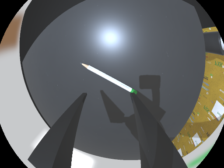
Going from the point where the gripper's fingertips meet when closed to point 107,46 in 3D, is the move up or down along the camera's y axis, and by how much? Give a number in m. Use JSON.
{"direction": "up", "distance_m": 0.084}

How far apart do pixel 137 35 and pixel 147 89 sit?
108 mm

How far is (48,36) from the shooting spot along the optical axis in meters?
0.13

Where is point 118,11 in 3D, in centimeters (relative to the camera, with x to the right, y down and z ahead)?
(1.2, -13.8, 9.3)

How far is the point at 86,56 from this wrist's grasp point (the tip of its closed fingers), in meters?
0.09

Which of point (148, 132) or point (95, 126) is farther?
point (95, 126)

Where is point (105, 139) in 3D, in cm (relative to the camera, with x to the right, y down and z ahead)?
(-2.7, 23.8, 25.5)

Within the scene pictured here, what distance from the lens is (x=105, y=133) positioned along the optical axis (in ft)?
0.76

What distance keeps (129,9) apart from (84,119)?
0.32m

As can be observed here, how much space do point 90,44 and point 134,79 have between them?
0.11m

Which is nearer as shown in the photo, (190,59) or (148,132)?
(148,132)

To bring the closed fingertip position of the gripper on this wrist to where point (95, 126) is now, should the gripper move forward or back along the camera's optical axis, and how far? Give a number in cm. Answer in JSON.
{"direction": "forward", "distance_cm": 11.5}

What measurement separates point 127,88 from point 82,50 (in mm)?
123

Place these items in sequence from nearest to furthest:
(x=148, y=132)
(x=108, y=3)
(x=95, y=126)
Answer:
1. (x=148, y=132)
2. (x=108, y=3)
3. (x=95, y=126)

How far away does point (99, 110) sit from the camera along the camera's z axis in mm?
190

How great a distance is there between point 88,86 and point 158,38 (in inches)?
7.02

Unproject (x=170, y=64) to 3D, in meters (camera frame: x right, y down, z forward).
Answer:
(0.118, -0.040, 0.111)

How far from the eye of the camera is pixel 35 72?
7.99 inches

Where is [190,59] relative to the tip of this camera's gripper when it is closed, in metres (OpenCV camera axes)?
(0.184, -0.070, -0.018)

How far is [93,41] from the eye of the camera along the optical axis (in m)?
0.13

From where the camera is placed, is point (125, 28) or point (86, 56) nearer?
point (125, 28)

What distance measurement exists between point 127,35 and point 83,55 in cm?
9.6

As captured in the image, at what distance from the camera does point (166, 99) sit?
5.50 inches

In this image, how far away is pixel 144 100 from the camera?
152 mm

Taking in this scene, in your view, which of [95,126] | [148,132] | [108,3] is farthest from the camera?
[95,126]

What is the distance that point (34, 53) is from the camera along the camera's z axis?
0.555 feet

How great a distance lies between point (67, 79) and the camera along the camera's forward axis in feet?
0.57
